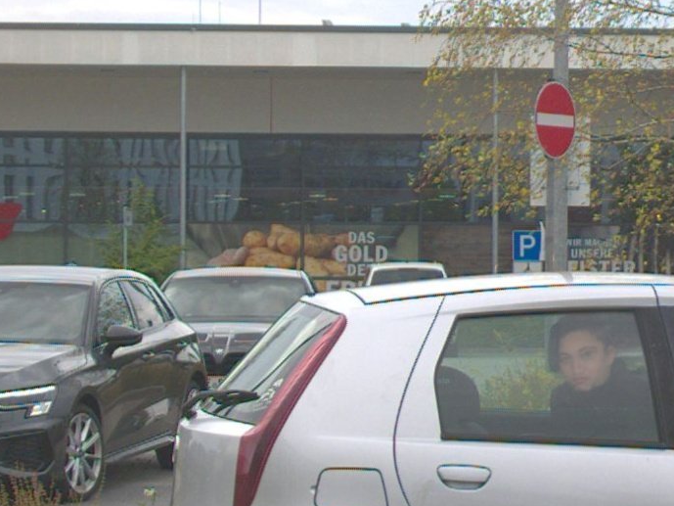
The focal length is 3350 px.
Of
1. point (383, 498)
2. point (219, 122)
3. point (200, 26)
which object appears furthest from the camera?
point (219, 122)

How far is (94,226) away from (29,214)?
141 cm

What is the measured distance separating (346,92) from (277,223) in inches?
126

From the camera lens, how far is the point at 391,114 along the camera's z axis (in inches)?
2871

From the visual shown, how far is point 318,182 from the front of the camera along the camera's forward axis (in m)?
72.9

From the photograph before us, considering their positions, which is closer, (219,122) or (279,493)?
(279,493)

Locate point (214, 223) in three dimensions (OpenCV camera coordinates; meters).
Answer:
(-2.65, -0.64, 72.77)

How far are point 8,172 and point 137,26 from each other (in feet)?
20.1

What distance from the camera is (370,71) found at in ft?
239

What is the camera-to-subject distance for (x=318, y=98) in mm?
72864

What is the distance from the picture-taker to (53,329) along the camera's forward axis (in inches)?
934

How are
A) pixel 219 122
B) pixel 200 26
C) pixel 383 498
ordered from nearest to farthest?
pixel 383 498
pixel 200 26
pixel 219 122

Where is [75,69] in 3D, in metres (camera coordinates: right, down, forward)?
(-5.63, -3.95, 72.51)

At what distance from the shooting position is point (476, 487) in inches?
407

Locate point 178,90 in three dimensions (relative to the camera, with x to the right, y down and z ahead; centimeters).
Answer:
(-343, -350, 7278)

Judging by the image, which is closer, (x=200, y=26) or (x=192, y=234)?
(x=200, y=26)

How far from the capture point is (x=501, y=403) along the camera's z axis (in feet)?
38.2

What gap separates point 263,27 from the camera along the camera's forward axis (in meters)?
68.3

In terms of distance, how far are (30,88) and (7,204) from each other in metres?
2.53

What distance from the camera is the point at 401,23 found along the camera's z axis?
224ft

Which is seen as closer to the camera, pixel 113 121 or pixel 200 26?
pixel 200 26

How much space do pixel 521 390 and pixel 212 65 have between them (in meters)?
56.8

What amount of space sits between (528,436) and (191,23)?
5800 cm
